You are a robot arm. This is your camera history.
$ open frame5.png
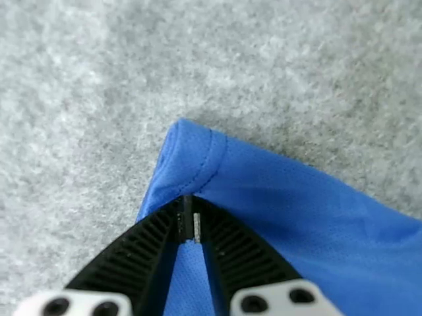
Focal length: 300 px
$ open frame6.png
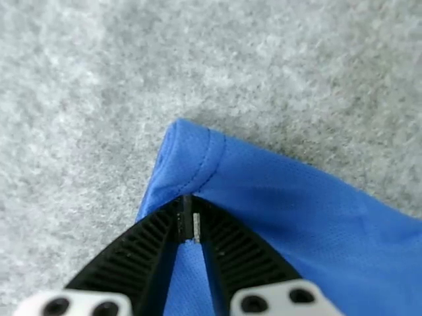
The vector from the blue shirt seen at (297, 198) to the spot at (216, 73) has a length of two inches.
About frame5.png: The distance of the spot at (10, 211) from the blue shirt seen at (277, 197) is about four inches.
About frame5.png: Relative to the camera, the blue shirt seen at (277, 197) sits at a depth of five inches.
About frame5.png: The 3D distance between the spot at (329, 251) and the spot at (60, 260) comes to five inches.
